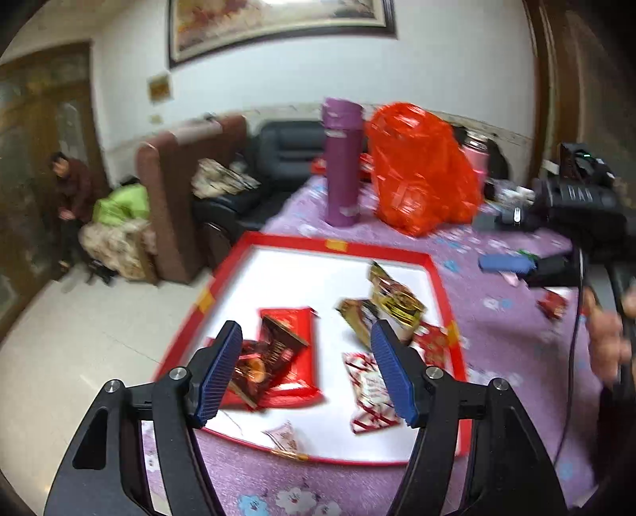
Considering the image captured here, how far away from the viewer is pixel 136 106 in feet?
5.561

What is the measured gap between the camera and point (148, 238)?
1245 mm

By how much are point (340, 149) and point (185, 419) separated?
37.8 centimetres

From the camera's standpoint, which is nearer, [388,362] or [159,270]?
[388,362]

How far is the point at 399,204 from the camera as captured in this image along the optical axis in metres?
0.399

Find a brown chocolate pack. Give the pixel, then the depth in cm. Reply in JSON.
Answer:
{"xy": [270, 357], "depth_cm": 18.3}

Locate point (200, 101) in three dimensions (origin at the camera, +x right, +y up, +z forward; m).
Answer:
(-0.894, 1.362, 1.625)

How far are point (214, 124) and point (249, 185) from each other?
1.592 ft

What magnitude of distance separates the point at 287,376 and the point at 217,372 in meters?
0.113

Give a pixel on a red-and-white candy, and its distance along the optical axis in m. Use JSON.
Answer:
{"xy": [370, 387], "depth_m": 0.166}

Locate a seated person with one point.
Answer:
(72, 195)

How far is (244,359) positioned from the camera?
17.6cm

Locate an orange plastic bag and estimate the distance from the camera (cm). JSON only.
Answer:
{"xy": [417, 167], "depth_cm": 37.8}

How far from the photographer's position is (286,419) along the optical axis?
6.45 inches

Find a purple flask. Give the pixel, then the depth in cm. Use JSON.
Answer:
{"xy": [343, 163], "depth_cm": 36.3}

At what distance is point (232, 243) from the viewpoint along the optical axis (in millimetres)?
1334

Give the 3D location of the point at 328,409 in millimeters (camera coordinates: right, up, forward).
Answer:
(18, -120, 171)

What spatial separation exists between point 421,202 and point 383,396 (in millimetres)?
327

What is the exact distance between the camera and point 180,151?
1051 mm

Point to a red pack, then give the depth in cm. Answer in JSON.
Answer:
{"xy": [300, 361], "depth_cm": 19.0}

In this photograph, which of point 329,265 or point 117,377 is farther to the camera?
point 117,377

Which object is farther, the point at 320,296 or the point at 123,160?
the point at 123,160

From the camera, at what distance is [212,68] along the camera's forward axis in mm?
1434
